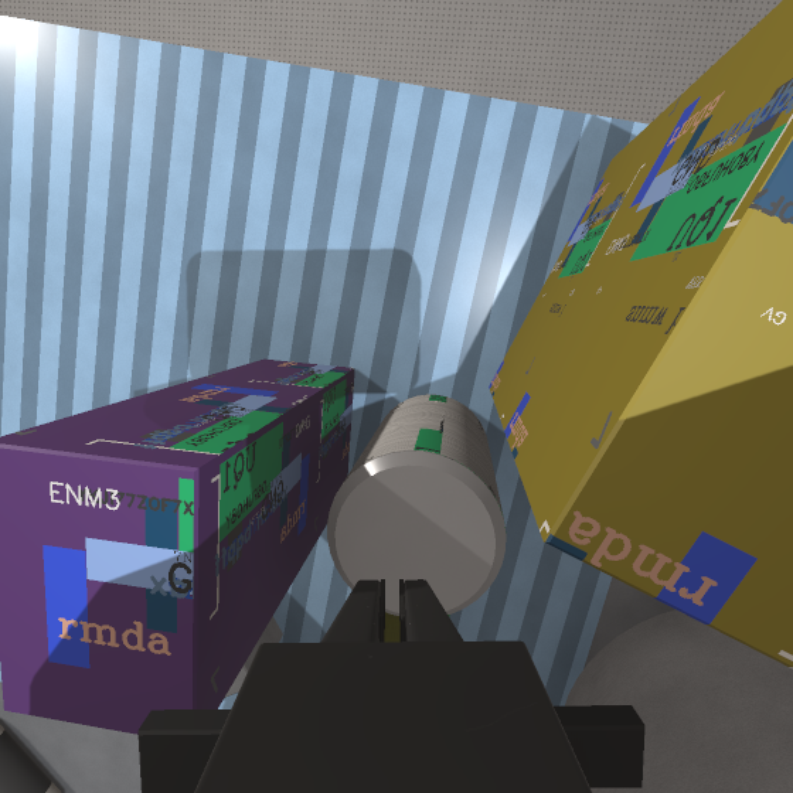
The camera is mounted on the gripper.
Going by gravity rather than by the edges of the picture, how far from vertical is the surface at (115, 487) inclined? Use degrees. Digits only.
90
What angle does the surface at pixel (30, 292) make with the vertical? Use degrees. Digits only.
90
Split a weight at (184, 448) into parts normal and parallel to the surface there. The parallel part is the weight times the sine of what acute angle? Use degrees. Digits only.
90
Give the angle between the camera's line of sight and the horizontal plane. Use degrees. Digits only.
78
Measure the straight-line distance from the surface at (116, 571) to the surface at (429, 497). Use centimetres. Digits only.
10
